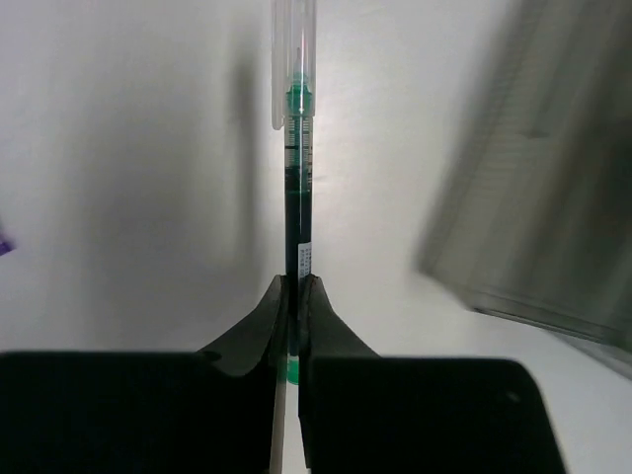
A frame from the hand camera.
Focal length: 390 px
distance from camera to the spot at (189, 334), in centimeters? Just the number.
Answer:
21.0
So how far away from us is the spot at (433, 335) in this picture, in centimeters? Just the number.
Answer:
23.7
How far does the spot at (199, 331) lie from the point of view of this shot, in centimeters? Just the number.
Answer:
21.0
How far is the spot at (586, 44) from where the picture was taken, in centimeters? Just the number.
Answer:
21.0
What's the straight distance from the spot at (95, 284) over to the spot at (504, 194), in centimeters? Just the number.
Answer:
22.8
